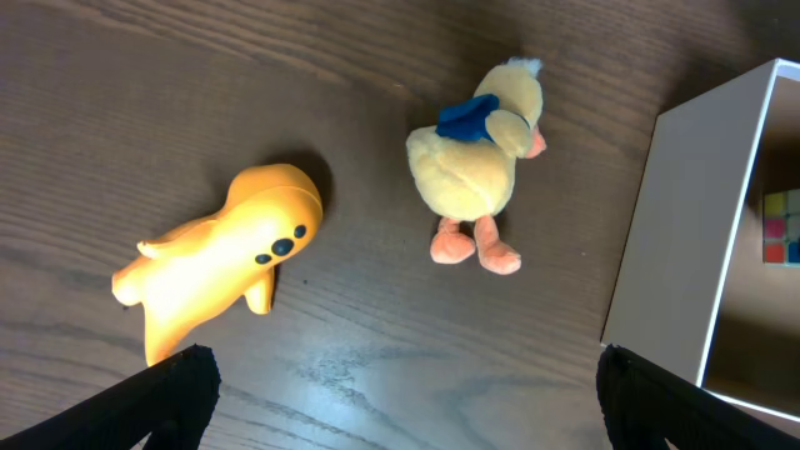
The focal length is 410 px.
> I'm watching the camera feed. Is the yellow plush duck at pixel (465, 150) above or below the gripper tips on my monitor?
In the frame, the yellow plush duck at pixel (465, 150) is above the gripper tips.
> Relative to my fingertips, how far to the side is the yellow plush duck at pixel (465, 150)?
Just about 0.039 metres right.
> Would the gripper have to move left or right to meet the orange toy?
Should be left.
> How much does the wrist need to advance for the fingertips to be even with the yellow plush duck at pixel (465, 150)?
Looks like 0.177 metres.
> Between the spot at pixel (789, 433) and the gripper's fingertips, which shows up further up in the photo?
In the photo, the gripper's fingertips appear further up.
